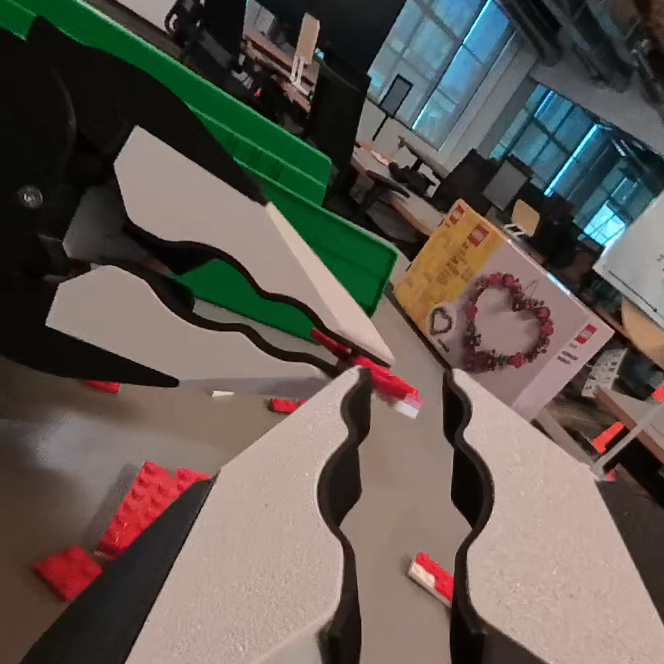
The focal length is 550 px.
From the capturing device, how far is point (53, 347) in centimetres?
17.9

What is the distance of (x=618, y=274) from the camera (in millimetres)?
455

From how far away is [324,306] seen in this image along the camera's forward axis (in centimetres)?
17.9

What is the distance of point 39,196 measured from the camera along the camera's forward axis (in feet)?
0.571

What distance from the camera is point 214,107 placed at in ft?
1.791

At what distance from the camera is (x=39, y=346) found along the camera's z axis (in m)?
0.179

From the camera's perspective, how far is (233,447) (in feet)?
0.978

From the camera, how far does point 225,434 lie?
30.4 cm

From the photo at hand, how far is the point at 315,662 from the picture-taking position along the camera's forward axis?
0.065 metres
